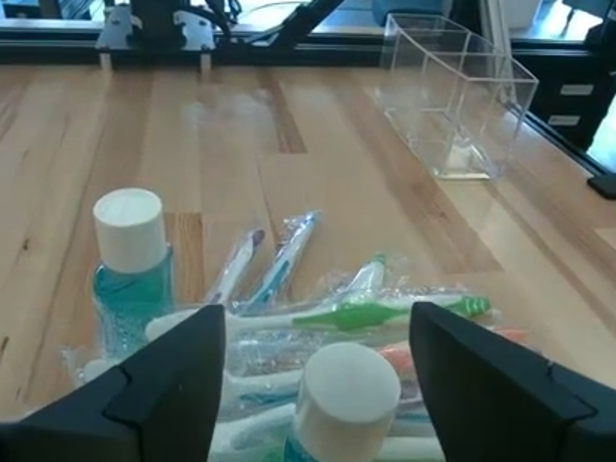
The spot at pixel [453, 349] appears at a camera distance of 8.7 cm.
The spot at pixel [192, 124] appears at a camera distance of 42.2 cm.
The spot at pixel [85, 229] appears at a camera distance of 29.1 cm.
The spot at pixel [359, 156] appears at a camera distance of 40.2 cm.
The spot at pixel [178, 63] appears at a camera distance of 53.7 cm.
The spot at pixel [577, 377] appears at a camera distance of 7.2 cm.
